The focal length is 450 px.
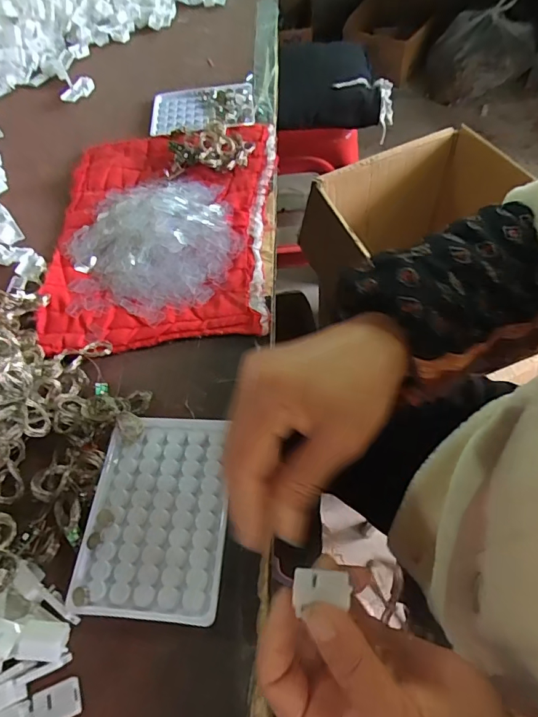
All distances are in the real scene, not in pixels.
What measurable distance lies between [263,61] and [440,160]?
1.488 ft

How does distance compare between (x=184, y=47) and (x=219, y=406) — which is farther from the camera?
(x=184, y=47)

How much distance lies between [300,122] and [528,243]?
30.46 inches

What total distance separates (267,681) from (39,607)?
0.545ft

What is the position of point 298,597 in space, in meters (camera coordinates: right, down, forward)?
(0.014, 0.114, 0.215)

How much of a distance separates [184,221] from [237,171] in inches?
3.86

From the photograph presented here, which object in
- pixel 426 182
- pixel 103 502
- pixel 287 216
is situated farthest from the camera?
pixel 287 216

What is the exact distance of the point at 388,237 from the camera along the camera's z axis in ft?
3.649

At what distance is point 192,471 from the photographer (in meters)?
0.320

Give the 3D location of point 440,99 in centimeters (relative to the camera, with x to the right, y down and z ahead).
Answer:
(64.3, -97.3, 169.7)

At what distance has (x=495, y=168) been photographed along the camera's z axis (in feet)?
3.141

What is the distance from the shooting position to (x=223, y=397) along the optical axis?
37.1 centimetres

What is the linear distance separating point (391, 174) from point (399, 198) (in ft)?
0.332

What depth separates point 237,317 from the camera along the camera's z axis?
1.320 feet

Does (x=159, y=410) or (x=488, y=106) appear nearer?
(x=159, y=410)

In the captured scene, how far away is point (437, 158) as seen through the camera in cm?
91.6

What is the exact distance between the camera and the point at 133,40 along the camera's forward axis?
0.717 meters

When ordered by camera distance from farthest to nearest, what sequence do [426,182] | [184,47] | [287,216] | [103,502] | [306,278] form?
[287,216] > [306,278] > [426,182] > [184,47] > [103,502]

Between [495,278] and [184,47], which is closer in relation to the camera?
[495,278]

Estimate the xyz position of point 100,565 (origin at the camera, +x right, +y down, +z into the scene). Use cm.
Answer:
(-10.9, 13.4, 29.3)

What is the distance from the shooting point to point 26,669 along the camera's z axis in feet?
0.889

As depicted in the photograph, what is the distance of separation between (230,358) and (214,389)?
0.104 feet

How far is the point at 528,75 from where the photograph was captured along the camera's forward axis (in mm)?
1662
